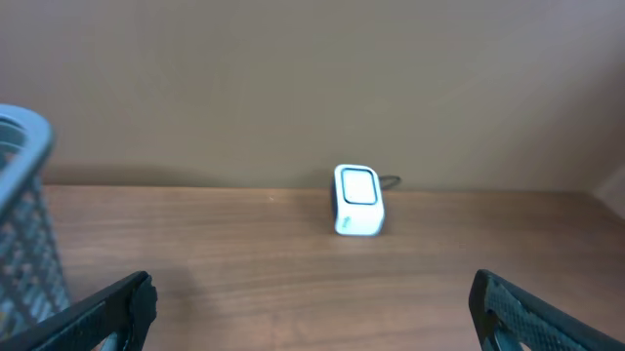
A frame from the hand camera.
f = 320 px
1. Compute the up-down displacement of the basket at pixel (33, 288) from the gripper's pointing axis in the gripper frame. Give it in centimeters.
down: 14.6
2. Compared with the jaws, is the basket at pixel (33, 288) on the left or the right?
left
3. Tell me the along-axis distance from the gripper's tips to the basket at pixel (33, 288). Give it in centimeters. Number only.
14.0
